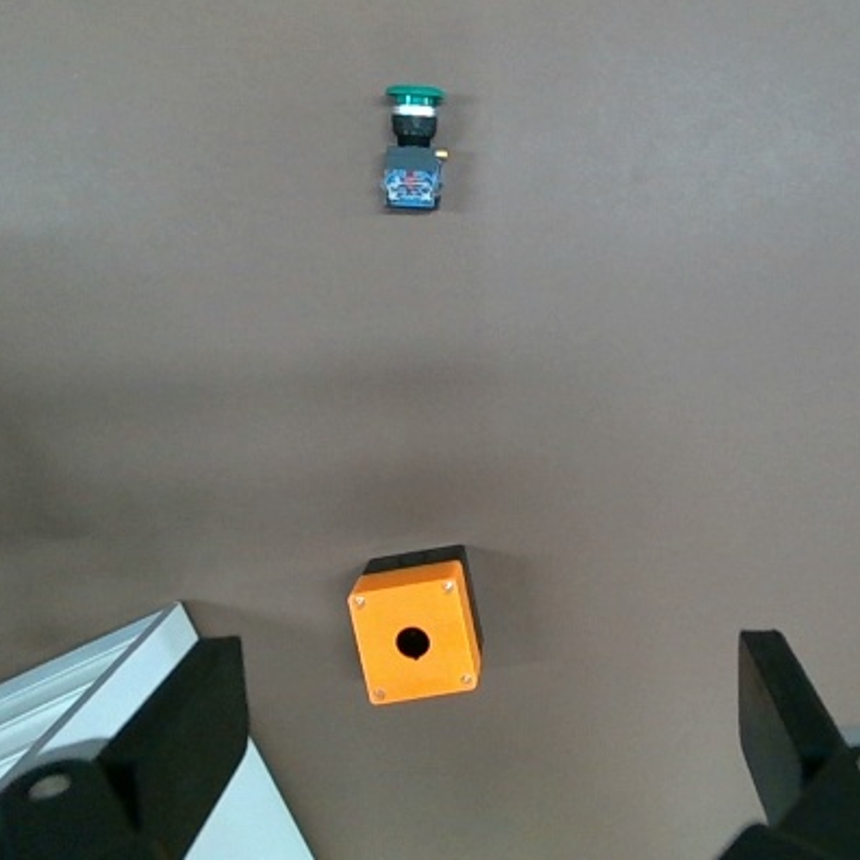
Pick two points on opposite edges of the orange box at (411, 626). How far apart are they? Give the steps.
Physical span ~ 7.7 cm
Edge pixels: (357, 636), (473, 616)
Apparent span = sqrt((473 - 357)**2 + (636 - 616)**2) = 118 px
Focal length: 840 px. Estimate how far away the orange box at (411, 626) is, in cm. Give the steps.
Distance = focal length * physical span / apparent span = 840 * 7.7 / 118 = 54.8 cm
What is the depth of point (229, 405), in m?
0.59
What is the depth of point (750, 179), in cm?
57.2
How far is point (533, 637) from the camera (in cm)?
61.4
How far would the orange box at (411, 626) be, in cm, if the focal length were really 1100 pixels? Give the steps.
Distance = focal length * physical span / apparent span = 1100 * 7.7 / 118 = 71.8 cm
